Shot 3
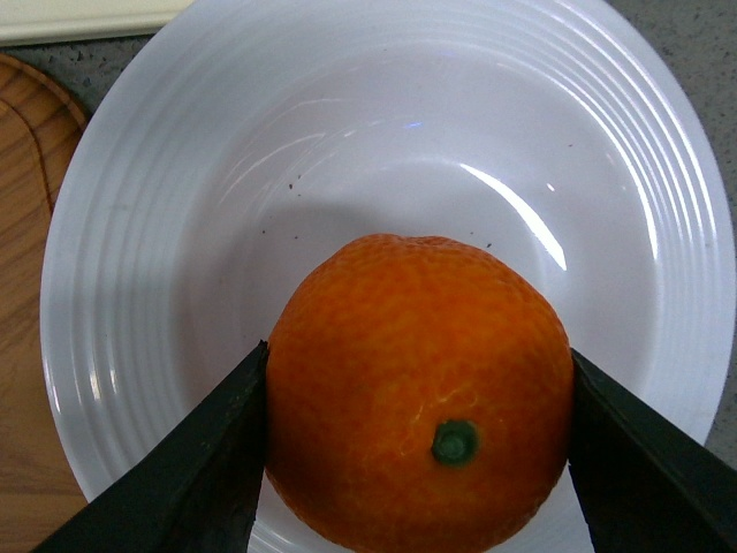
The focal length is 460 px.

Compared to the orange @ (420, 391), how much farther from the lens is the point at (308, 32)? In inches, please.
Something like 1.9 in.
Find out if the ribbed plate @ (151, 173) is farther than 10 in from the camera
No.
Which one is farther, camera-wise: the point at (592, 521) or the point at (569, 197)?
The more distant is the point at (569, 197).
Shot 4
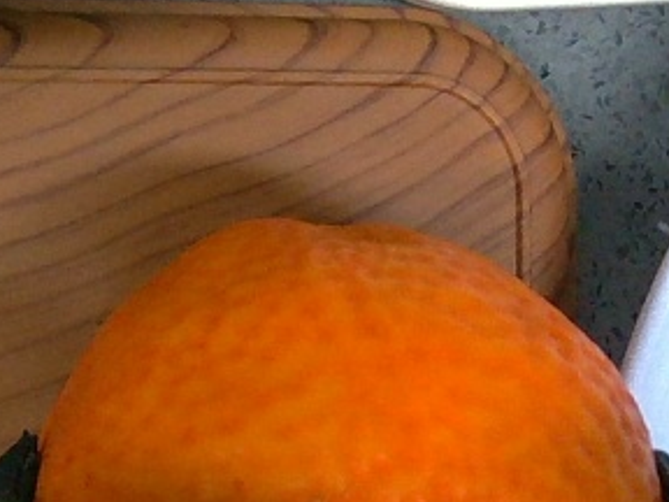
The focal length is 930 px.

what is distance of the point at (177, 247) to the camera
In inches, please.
Estimated at 5.7 in.
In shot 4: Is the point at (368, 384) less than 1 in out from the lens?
No.
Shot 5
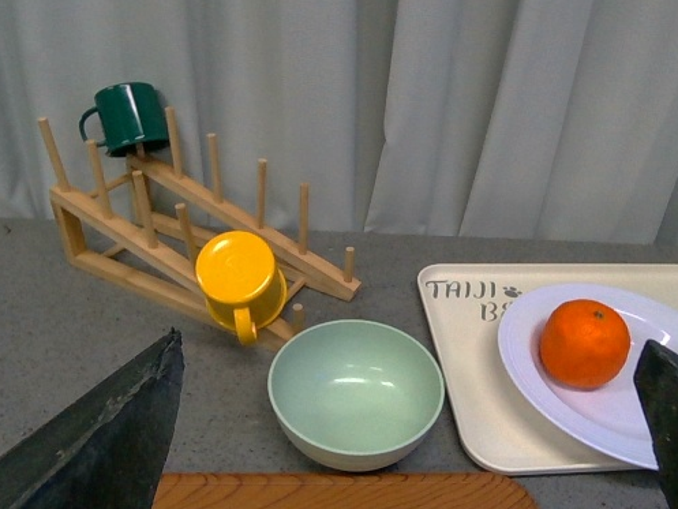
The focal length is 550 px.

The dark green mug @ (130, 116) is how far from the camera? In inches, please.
Maybe 24.2 in.
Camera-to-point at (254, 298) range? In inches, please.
Its depth is about 17.9 in.
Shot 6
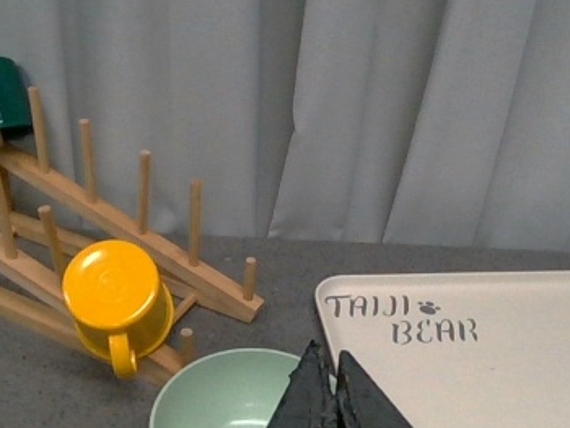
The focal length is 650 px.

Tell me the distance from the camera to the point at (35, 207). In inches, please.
Maybe 26.8 in.
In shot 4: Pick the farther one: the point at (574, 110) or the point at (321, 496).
The point at (574, 110).
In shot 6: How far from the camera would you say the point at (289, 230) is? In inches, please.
Close to 27.9 in.
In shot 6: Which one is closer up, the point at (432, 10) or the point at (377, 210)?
The point at (432, 10) is closest.
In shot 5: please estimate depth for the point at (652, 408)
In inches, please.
Roughly 3.6 in.
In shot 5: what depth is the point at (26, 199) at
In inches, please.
Roughly 28.3 in.
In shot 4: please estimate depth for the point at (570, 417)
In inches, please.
I'd say 3.4 in.
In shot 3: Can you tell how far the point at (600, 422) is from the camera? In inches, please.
That's 3.2 in.
